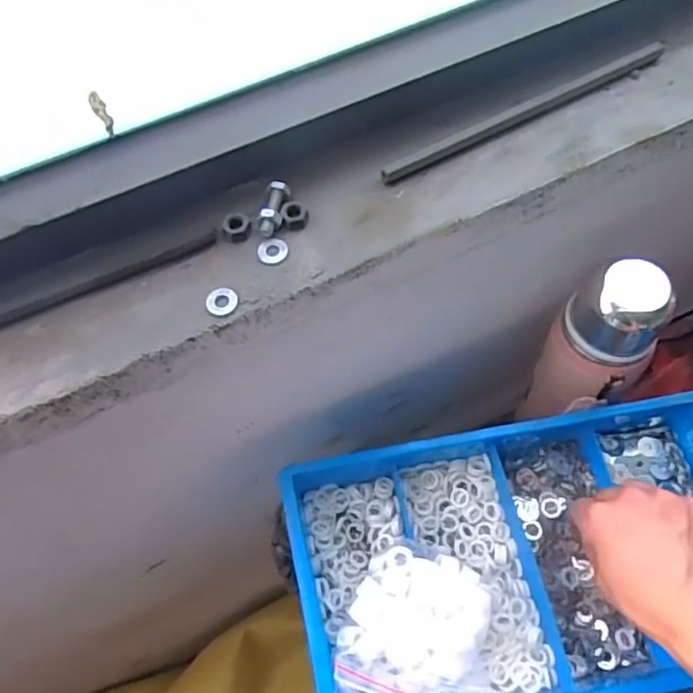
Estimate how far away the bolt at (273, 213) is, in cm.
38.8
